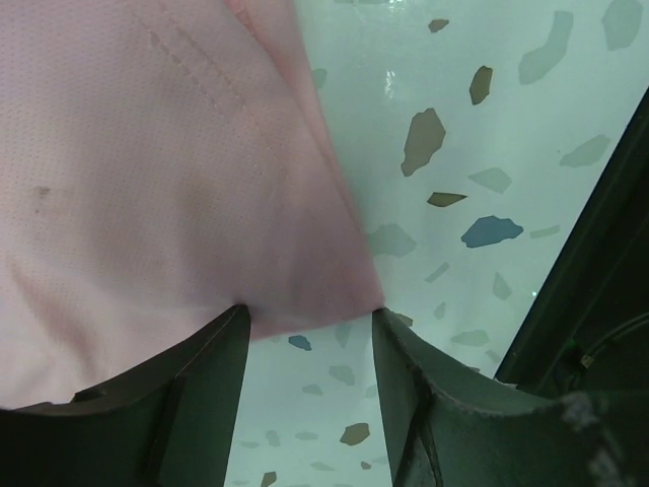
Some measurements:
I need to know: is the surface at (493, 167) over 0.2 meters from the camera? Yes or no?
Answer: no
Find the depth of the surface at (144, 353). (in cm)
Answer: 16 centimeters
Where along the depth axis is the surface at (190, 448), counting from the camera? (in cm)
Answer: 8 centimeters
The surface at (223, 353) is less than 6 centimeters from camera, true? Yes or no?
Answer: no
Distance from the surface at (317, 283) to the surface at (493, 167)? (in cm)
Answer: 7 centimeters
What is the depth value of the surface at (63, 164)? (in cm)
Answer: 12 centimeters
